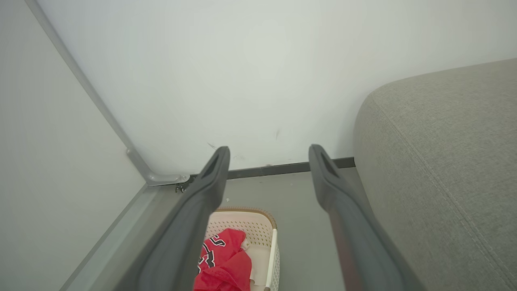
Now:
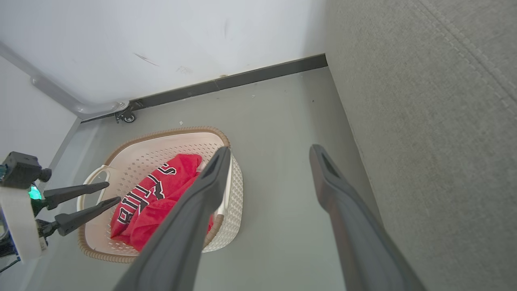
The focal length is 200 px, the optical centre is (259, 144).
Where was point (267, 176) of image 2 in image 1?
[302, 261]
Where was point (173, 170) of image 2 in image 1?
[222, 242]
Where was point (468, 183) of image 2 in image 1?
[451, 273]
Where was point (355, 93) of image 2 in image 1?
[378, 198]
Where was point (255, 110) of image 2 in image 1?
[293, 197]
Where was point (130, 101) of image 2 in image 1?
[190, 175]
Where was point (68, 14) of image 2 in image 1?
[171, 115]
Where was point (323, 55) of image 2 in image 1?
[352, 158]
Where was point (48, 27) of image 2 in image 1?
[154, 120]
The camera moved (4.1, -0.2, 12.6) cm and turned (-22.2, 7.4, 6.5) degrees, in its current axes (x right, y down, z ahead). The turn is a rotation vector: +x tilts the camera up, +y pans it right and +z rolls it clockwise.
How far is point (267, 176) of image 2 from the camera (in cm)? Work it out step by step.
In image 1: (302, 261)
Lens distortion: small
Without the rotation = (302, 261) rotated by (22.2, -7.4, -6.5) degrees = (279, 168)
Shift in x = 279 - 267 = 12 px
Pixels from centre = 279 - 259 = 20 px
Depth = (focal length · move right - pixels from centre · move ahead) / shift = (200 · 4.1 - 20 · 12.6) / 12 = (820 - 252) / 12 = 568 / 12 = 47.3 cm
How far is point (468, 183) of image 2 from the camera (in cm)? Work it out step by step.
In image 1: (451, 273)
Lens distortion: too large to triangulate
Depth by eye ≈ 12.8 cm
